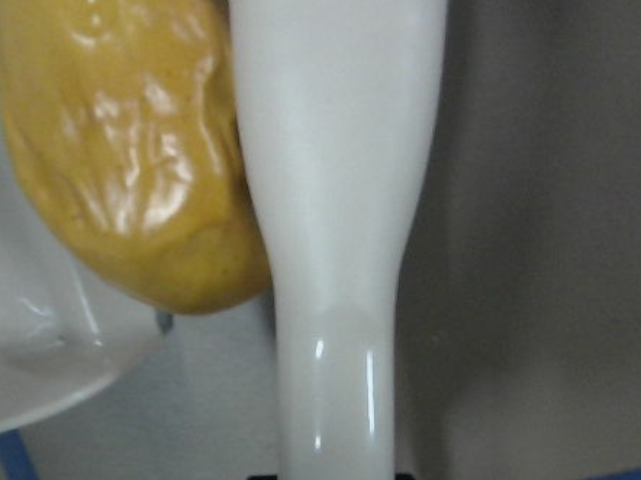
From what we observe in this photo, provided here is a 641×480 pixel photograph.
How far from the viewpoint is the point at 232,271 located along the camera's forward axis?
13.6cm

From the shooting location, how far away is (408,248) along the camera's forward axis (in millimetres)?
182

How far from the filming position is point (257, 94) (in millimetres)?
121

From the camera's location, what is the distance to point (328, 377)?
12.2 cm

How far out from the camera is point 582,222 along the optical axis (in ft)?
0.59

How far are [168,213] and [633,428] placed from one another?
0.14 meters

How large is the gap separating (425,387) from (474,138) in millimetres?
70

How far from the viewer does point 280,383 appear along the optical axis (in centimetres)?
12.9

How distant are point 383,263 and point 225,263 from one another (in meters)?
0.03

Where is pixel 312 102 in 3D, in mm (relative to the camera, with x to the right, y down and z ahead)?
(-1, -24, 118)

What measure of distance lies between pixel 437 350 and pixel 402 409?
20 millimetres

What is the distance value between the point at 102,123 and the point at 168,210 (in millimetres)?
21

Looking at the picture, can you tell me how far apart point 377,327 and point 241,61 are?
5.5 centimetres

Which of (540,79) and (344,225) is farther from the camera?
(540,79)

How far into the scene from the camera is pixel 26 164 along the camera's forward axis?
134 millimetres

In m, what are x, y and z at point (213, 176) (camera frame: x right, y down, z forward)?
(-0.020, -0.012, 0.127)

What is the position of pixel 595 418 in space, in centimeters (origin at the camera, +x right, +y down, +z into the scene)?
(7.7, 5.0, 19.0)

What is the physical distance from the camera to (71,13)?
126 mm

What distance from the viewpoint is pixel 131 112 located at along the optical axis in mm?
126

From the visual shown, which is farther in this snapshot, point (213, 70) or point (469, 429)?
point (469, 429)

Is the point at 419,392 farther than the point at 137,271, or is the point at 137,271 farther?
the point at 419,392
